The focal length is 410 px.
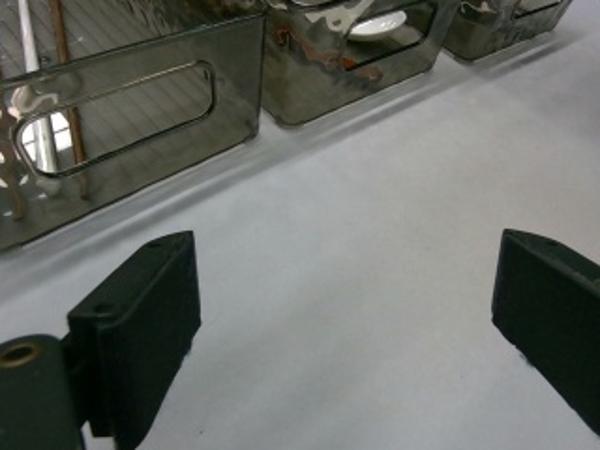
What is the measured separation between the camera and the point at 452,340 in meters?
0.183

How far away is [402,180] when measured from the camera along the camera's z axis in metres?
0.240

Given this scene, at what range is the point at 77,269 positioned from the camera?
0.183 meters

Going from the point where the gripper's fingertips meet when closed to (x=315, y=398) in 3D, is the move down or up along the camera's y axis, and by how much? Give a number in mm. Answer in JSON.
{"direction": "down", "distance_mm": 61}

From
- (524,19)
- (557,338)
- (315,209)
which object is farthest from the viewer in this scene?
(524,19)

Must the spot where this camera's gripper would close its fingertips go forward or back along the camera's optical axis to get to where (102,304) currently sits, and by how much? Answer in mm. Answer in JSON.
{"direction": "back", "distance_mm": 45}

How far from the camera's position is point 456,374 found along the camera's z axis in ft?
0.571

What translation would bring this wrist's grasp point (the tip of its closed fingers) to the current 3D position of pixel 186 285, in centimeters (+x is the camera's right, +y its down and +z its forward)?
(-3.9, 0.6, -2.1)

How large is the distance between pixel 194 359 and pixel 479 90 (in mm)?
279

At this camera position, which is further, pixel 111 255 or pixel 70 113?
pixel 70 113

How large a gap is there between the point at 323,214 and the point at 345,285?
0.043 m

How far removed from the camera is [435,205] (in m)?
0.232

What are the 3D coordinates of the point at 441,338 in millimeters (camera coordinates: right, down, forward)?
(65, 52, 183)

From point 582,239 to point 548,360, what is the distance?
19.0cm

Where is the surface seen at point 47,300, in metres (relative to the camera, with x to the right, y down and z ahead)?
(-0.105, 0.032, 0.173)

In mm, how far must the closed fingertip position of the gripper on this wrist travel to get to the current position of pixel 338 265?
88

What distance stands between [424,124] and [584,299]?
0.732 ft

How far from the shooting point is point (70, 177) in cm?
17.5

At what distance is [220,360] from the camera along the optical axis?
166 mm

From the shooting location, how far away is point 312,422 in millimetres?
156

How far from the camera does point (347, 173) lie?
238mm

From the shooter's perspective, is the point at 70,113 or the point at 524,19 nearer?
the point at 70,113

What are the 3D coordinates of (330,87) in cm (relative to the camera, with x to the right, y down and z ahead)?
(1.9, -8.3, 24.6)

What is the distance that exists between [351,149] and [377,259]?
80mm

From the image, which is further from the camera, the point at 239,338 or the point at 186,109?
the point at 186,109

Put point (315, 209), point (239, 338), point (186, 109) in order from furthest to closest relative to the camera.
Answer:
point (186, 109), point (315, 209), point (239, 338)
